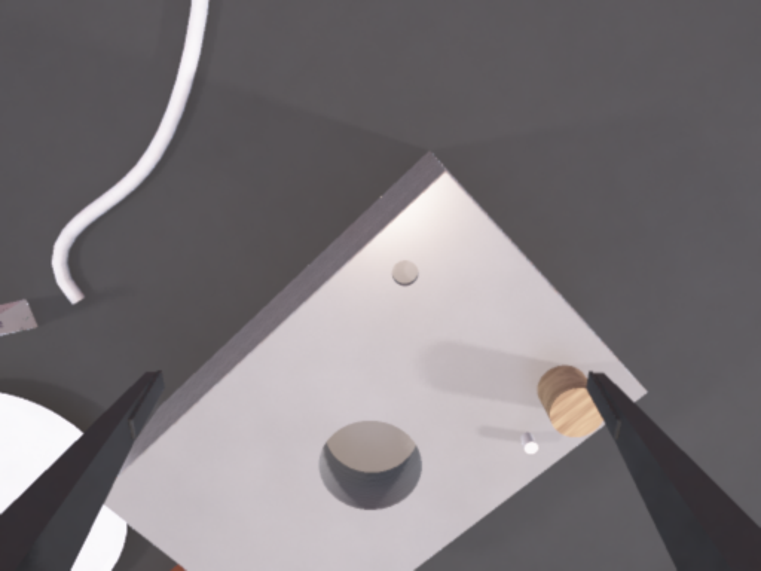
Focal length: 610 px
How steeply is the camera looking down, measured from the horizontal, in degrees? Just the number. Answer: 73
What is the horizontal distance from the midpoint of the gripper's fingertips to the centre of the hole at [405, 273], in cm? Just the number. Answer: 1
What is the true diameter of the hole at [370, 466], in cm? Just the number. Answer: 4
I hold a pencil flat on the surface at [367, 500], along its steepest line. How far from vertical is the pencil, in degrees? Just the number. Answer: 0
